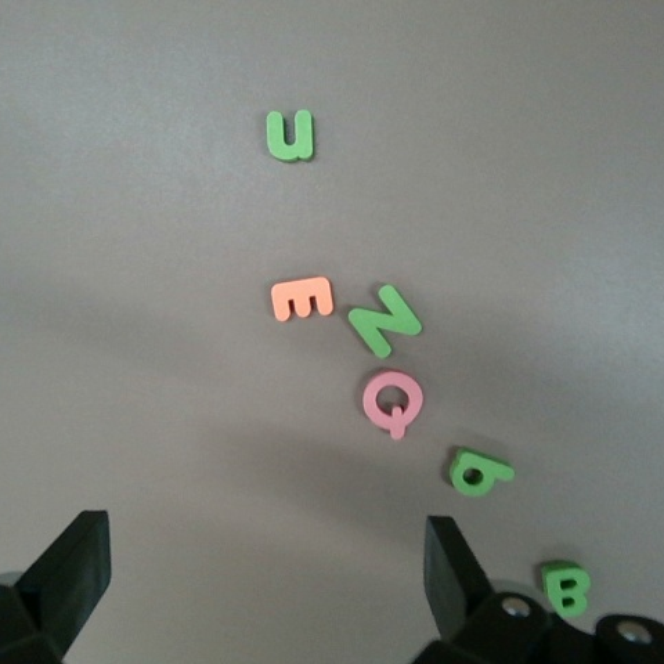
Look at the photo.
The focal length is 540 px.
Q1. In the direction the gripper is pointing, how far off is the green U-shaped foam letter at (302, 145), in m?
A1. 0.124

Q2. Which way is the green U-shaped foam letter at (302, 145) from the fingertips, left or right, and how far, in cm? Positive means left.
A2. -1.0

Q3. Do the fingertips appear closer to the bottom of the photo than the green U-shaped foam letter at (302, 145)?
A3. yes

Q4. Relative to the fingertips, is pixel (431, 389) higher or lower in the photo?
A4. higher

